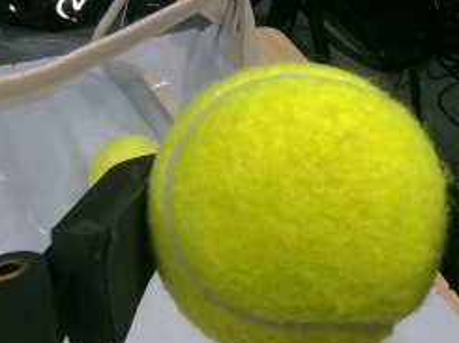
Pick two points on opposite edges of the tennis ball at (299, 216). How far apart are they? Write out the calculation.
Physical size ≈ 6.0 cm
Endpoints: (208, 87), (385, 338)
Apparent size = √((385 − 208)² + (338 − 87)²) = 307 px
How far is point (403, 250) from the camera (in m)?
0.073
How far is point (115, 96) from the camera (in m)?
0.421
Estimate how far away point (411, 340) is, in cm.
32.5
